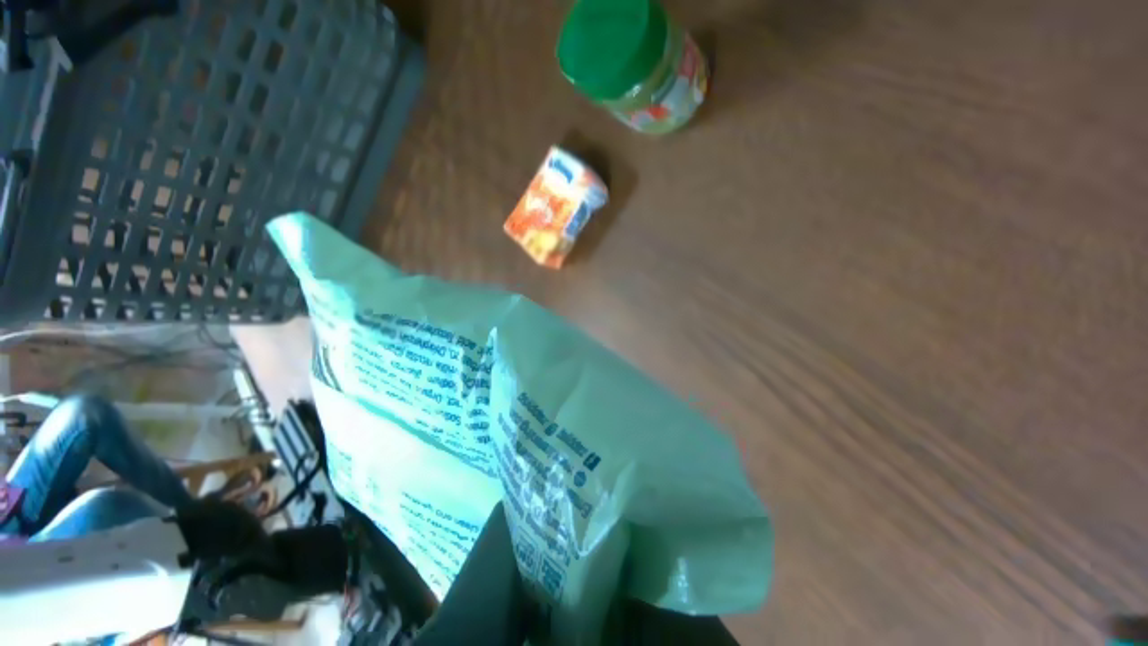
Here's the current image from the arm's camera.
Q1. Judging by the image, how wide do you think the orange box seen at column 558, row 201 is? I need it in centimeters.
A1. I'd put it at 7.7 cm.

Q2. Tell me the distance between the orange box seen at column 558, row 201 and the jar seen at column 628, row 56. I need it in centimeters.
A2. approx 12.2 cm

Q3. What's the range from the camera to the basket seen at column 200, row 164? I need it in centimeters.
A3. Its depth is about 48.4 cm.

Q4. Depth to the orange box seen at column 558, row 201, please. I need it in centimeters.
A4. 42.5 cm, roughly.

